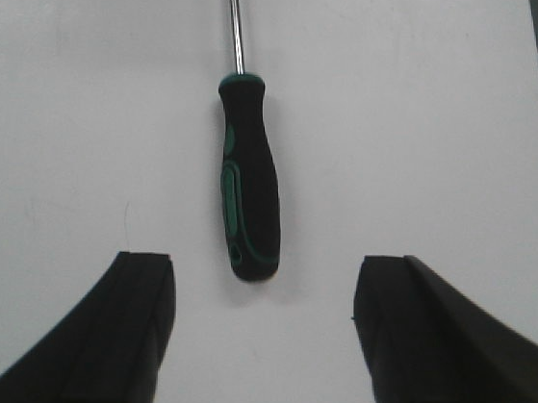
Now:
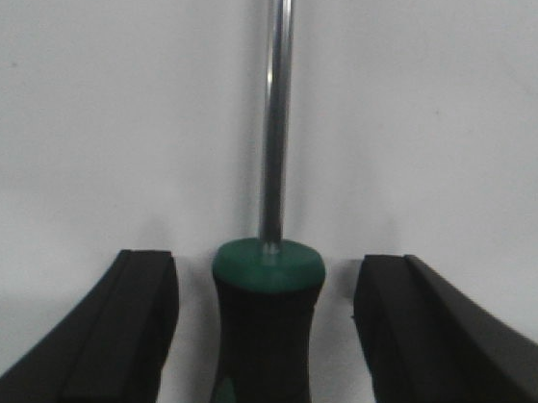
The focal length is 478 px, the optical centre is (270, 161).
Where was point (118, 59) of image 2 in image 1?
[167, 30]
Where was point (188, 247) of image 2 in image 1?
[204, 104]
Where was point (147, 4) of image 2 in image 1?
[176, 8]
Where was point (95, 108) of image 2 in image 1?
[159, 50]
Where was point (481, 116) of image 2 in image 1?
[324, 31]
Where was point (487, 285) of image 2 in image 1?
[346, 104]
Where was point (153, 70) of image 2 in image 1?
[181, 32]
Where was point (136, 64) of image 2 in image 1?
[174, 31]
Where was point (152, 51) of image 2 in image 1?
[180, 25]
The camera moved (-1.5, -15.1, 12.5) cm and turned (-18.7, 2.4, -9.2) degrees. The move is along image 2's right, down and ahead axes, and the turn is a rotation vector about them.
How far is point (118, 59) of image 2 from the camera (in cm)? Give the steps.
Same point in image 1: (167, 30)
Lens distortion: small
Without the rotation = (167, 30) rotated by (18.7, -2.4, 9.2) degrees = (167, -184)
Parallax in y = -184 - 59 = -243 px
Pixels from centre = -184 - 161 = -345 px
Depth = (focal length × move down - pixels from centre × move ahead) / parallax = (478 × (-15.1) - (-345) × 12.5) / (-243) = (-7217.8 - (-4312.5)) / (-243) = -2905.3 / (-243) = 12.0 cm
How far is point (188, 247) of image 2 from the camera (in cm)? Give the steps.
Same point in image 1: (204, 104)
Lens distortion: small
Without the rotation = (204, 104) rotated by (18.7, -2.4, 9.2) degrees = (200, -81)
Parallax in y = -81 - 247 = -328 px
Pixels from centre = -81 - 161 = -242 px
Depth = (focal length × move down - pixels from centre × move ahead) / parallax = (478 × (-15.1) - (-242) × 12.5) / (-328) = (-7217.8 - (-3025)) / (-328) = -4192.8 / (-328) = 12.8 cm
